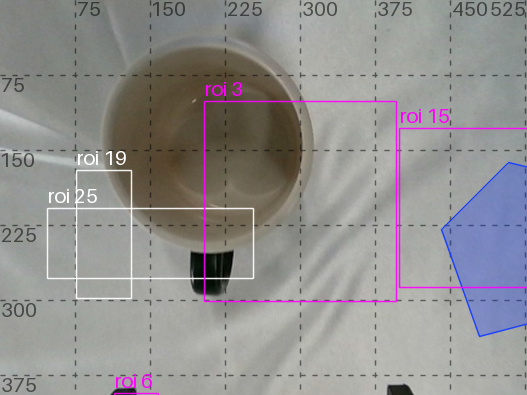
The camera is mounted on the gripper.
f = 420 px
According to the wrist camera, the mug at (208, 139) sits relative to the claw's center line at 4.3 in up.
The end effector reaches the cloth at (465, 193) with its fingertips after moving 4.9 in right, 3.0 in up and 4.6 in forward.
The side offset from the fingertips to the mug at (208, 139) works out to 1.5 in left.
